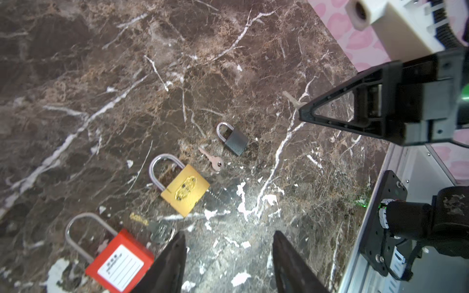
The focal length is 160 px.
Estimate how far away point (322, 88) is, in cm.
35.5
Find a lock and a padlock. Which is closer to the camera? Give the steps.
Lock: at (237, 141), depth ~ 24.3 cm
Padlock: at (122, 263), depth ~ 16.0 cm
Compare the depths: 16.0 < 24.3
Closer to the camera: padlock
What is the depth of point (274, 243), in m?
0.091
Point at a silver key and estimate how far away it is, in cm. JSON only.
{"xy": [217, 161], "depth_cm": 23.4}
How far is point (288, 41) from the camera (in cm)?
34.4
